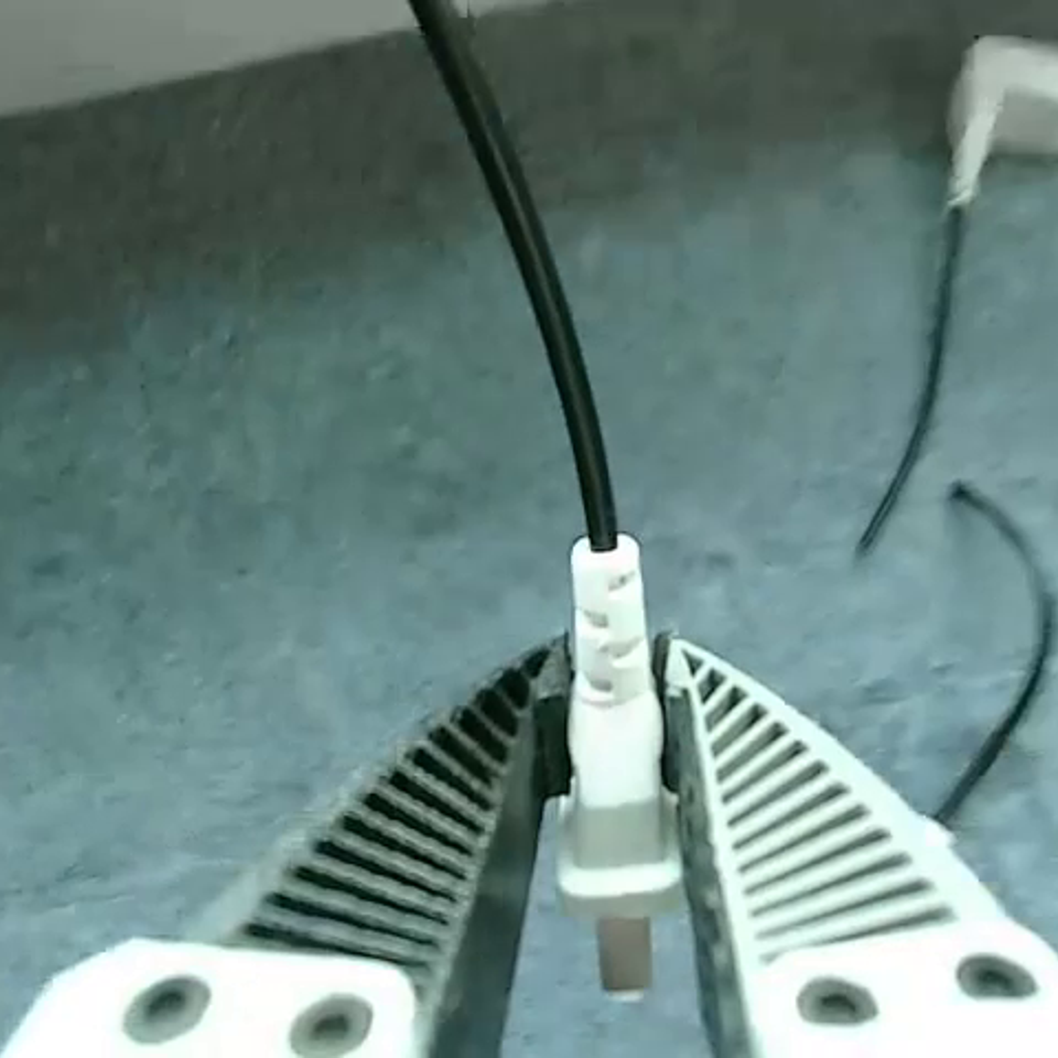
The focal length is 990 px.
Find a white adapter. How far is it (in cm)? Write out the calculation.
Pixel: (622, 865)
Edges: (620, 536), (620, 992)
Size in the image = 992 − 536 = 456 px
Real size ≈ 6.0 cm
Depth = focal length × real size ÷ size in the image = 990 × 6.0 ÷ 456 = 13.0 cm
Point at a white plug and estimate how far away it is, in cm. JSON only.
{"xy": [1028, 98], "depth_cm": 34.2}
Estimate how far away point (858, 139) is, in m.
0.371
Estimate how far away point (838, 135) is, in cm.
37.2
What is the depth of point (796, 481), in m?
0.336
